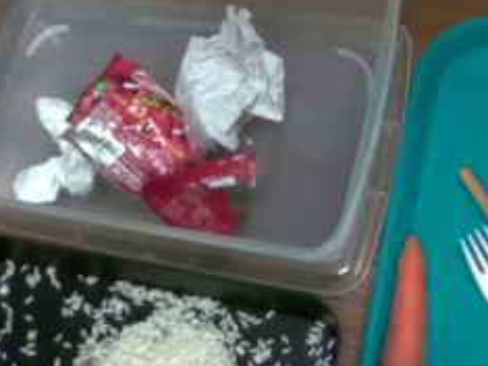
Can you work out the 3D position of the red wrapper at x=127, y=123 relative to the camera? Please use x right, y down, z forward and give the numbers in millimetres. (-82, -49, 423)
